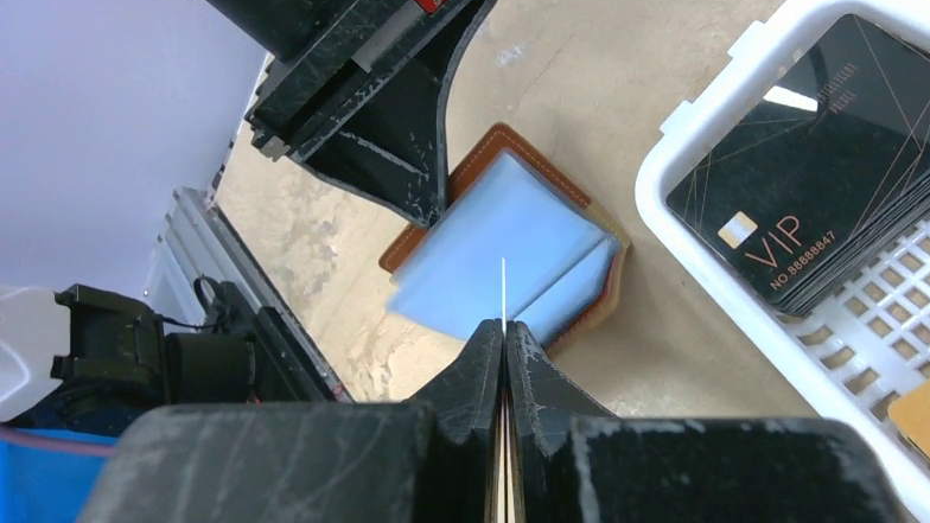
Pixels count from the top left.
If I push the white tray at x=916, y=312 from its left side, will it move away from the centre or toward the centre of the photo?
away from the centre
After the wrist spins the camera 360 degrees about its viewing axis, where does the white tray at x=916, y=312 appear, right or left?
right
